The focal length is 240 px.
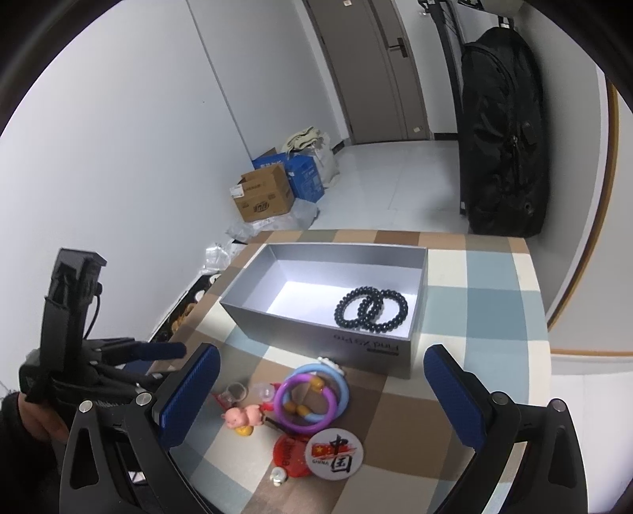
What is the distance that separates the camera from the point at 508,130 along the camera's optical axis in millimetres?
249

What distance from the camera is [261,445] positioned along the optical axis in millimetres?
167

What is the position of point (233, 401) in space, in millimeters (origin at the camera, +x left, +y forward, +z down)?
(88, 205, 125)

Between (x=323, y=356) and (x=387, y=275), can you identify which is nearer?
(x=323, y=356)

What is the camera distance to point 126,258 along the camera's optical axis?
0.754 metres

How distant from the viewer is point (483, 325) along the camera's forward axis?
0.190 meters

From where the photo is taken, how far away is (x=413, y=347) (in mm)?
159

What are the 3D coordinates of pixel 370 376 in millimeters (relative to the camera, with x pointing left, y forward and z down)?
(-40, 194, 88)

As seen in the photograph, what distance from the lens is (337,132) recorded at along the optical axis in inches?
88.44

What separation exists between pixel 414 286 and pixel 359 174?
63.27 inches

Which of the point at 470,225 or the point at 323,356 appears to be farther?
the point at 470,225

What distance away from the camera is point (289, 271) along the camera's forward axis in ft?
1.001

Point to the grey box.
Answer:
[317, 320]

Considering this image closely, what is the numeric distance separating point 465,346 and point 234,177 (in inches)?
52.98

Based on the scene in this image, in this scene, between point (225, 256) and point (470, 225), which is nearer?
point (470, 225)

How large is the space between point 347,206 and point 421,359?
1226mm

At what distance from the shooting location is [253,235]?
1.138 meters

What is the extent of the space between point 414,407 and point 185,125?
51.69 inches
